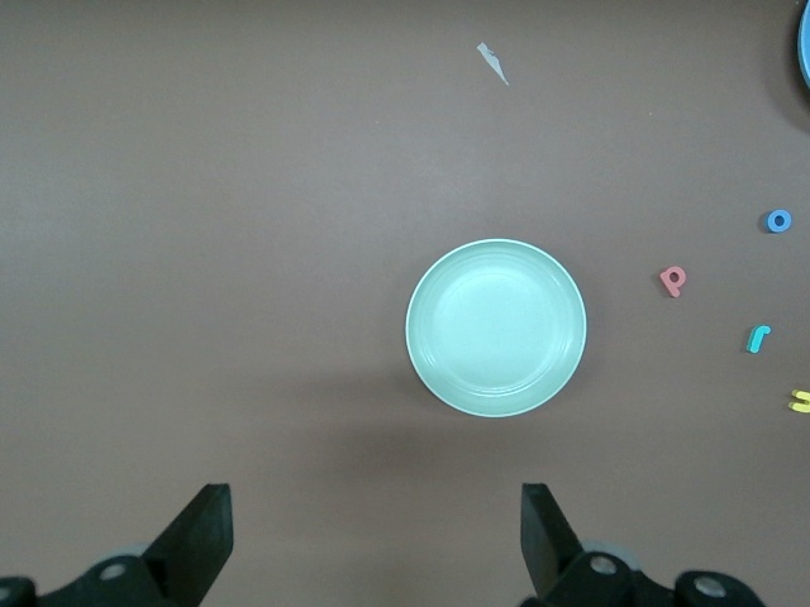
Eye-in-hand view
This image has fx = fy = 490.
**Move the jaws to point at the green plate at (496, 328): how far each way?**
Aiming the tool tip at the green plate at (496, 328) without moving forward requires 10.9 centimeters to the right and 0.6 centimeters up.

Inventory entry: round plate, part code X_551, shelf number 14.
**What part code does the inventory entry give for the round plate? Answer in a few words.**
Part code X_551

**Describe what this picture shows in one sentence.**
A mint-green plate lies on a plain grey-brown surface, with a few small colourful letter-shaped pieces to its right and two dark gripper fingers at the bottom edge.

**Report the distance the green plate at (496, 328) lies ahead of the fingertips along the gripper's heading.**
The along-axis distance from the fingertips to the green plate at (496, 328) works out to 39.4 centimeters.

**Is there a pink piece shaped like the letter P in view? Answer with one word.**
Yes

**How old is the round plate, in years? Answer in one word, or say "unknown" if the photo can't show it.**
Unknown

